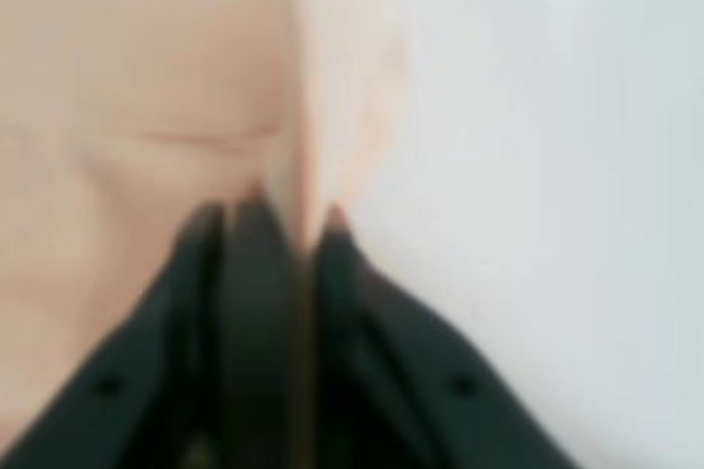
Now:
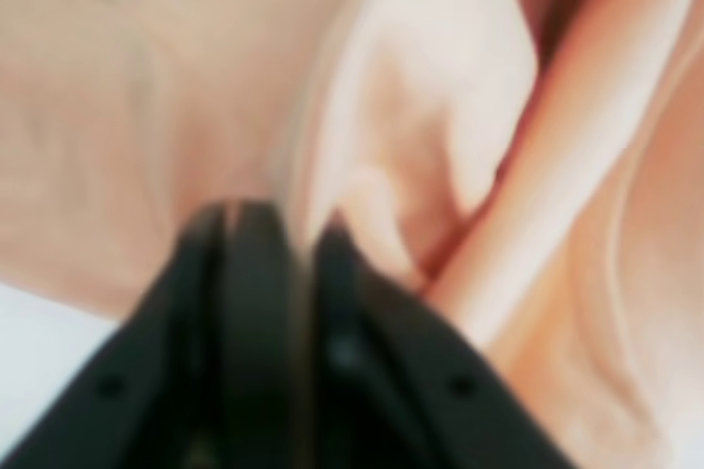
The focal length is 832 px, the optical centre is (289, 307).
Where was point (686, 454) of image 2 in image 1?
out of view
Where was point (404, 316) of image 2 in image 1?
on the gripper
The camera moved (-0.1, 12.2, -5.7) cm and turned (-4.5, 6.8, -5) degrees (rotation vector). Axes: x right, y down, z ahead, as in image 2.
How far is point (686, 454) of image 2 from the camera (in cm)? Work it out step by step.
Same point in image 1: out of view, so can't triangulate
Depth ≈ 19.0 cm
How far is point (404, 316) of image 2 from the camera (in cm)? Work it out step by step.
Same point in image 1: it moves with the camera, so can't triangulate
Depth ≈ 9.6 cm
